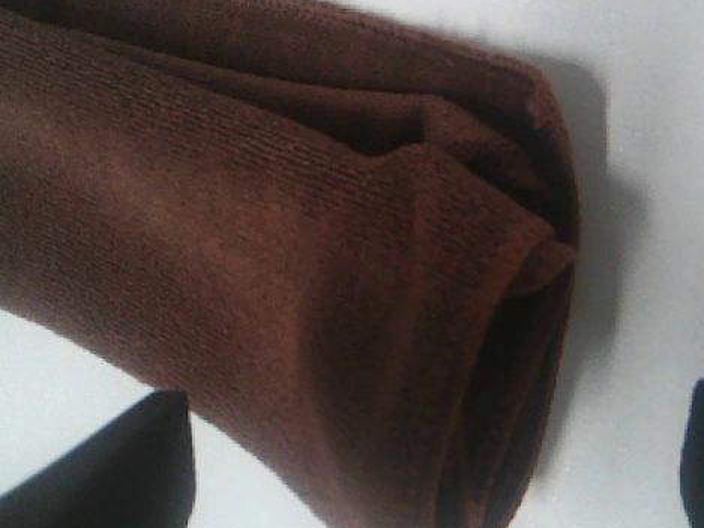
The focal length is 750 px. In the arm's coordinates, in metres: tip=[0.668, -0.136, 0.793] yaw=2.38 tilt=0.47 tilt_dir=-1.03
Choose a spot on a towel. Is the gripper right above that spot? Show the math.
Towel: at (254, 243)
Going straight down, the gripper lands at: (496, 375)
Gap right in the image ≈ -0.050 m
Gap up in the image ≈ 0.022 m
Image right, in the arm's axes = (cos(yaw), sin(yaw)) = (cos(2.38), sin(2.38)) = (-0.724, 0.690)
Image up, in the arm's axes = (-sin(yaw), cos(yaw)) = (-0.690, -0.724)
Move = gap right × image right + gap up × image up = -0.050 × (-0.724, 0.690) + 0.022 × (-0.690, -0.724) = (0.021, -0.050) m
New position = tip + move = (0.668, -0.136) + (0.021, -0.050) = (0.689, -0.186) m
Distance to move = √(0.021² + (-0.050)²) = 0.054 m
Lined up (within 0.02 m)? 0.054 ≥ 0.02, so no
